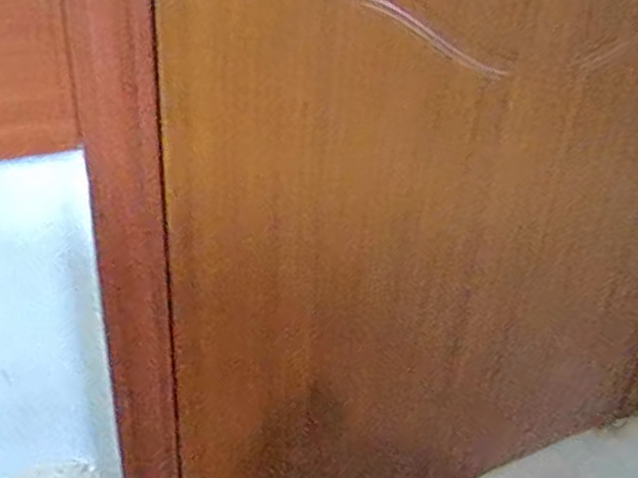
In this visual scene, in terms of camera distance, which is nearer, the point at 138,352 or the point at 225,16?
the point at 225,16

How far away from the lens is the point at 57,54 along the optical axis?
41.9cm

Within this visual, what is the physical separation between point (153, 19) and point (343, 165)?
0.23 m

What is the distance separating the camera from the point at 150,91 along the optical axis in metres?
0.47

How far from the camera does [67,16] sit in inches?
16.16

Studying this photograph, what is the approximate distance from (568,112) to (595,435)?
550mm

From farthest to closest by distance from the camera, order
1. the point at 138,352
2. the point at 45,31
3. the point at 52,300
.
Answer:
the point at 138,352, the point at 52,300, the point at 45,31

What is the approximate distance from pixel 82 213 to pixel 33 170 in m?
0.05

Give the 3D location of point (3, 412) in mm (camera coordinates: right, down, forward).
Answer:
(-276, 152, 554)

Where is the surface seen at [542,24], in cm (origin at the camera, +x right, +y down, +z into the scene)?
(22.4, -21.6, 64.5)

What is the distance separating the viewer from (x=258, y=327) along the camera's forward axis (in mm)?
710

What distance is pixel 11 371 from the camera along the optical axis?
0.54 metres

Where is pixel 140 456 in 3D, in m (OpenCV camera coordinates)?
(-0.178, 0.217, 0.638)

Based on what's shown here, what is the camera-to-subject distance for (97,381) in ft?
1.88

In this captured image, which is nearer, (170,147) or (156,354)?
(170,147)

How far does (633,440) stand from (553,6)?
2.428 ft

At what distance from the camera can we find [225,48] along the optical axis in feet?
1.58

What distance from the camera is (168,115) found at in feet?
1.58

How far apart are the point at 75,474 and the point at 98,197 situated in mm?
301

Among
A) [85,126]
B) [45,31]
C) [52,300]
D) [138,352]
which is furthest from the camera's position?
[138,352]

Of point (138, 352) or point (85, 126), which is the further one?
point (138, 352)

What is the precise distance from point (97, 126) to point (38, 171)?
0.174ft

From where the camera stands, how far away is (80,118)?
44.9 centimetres
